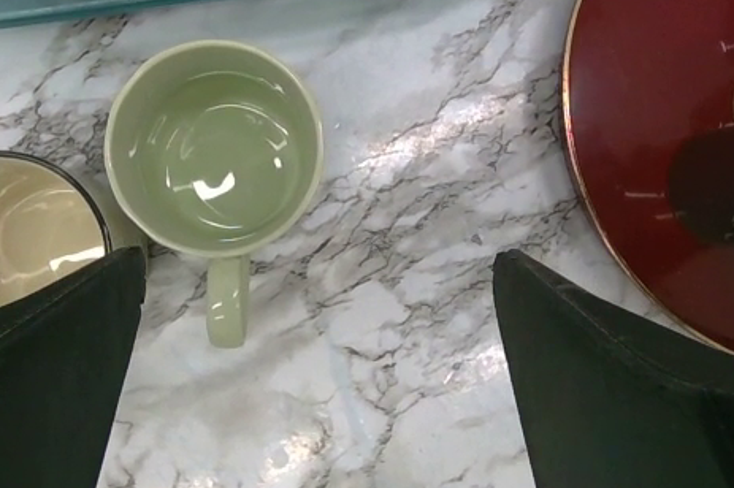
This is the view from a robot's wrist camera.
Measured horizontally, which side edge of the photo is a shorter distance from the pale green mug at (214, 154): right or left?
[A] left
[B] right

A

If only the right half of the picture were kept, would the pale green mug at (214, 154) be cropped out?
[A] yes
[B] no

A

